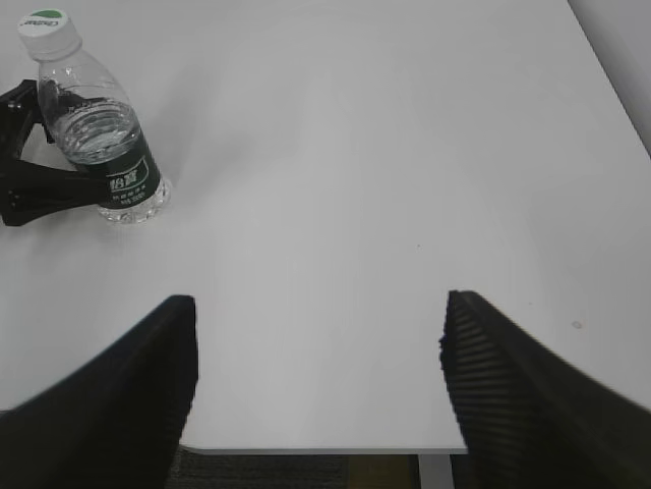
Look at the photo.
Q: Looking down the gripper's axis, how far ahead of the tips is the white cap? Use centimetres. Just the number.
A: 23.1
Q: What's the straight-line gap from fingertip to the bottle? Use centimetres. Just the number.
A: 30.0
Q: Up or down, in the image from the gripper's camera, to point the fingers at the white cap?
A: up
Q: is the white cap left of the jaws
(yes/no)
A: yes
